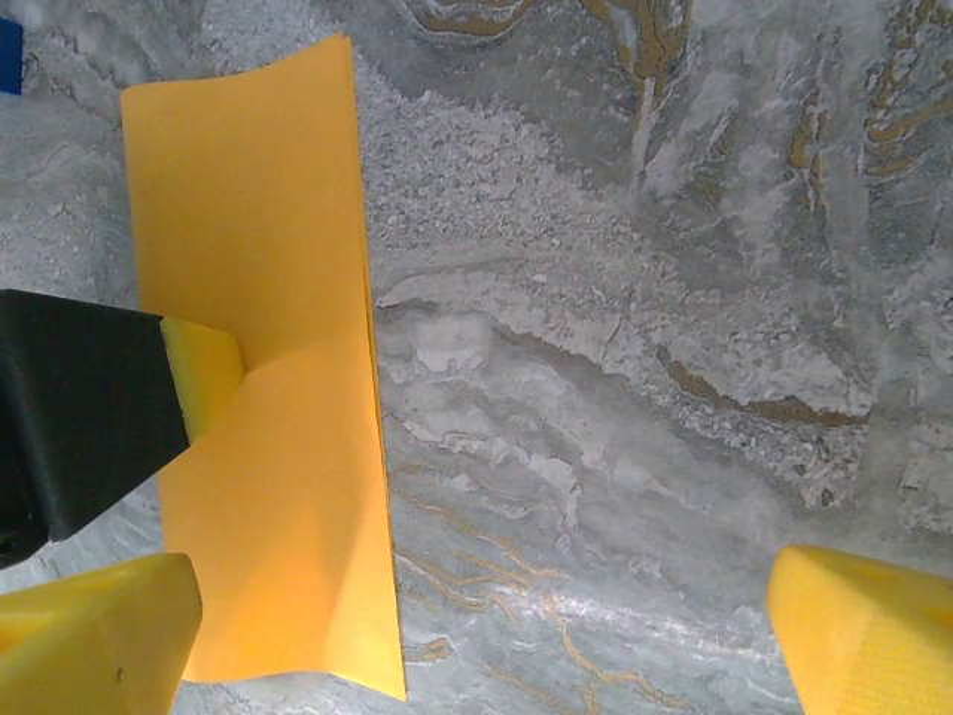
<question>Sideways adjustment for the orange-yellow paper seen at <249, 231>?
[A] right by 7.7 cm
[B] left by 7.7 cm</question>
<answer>B</answer>
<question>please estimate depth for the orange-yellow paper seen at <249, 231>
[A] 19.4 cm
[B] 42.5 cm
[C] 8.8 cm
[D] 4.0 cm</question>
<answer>A</answer>
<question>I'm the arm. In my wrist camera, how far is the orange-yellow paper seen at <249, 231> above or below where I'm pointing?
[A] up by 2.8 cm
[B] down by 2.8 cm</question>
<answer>A</answer>
